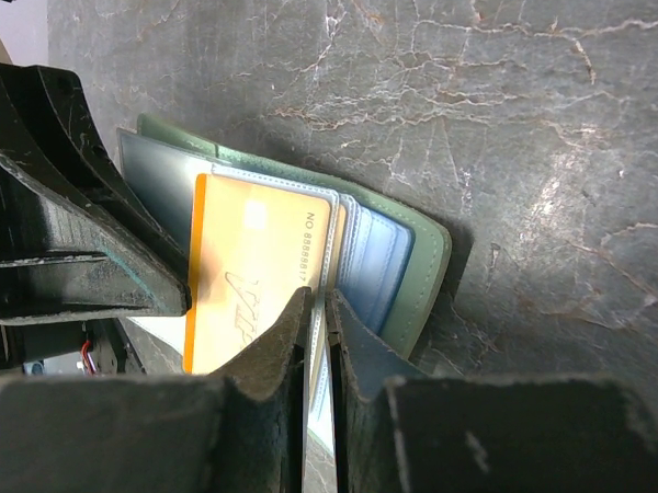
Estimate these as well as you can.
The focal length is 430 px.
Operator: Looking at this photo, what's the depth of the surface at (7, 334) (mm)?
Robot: Approx. 371 millimeters.
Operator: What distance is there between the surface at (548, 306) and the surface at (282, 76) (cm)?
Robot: Approx. 13.0 centimeters.
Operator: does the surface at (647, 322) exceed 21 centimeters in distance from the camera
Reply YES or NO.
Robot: NO.
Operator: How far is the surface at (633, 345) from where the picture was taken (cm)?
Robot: Approx. 9.3 centimeters.
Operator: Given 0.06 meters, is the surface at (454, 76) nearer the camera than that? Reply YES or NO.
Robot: NO.
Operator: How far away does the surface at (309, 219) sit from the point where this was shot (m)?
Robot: Approx. 0.146 meters.
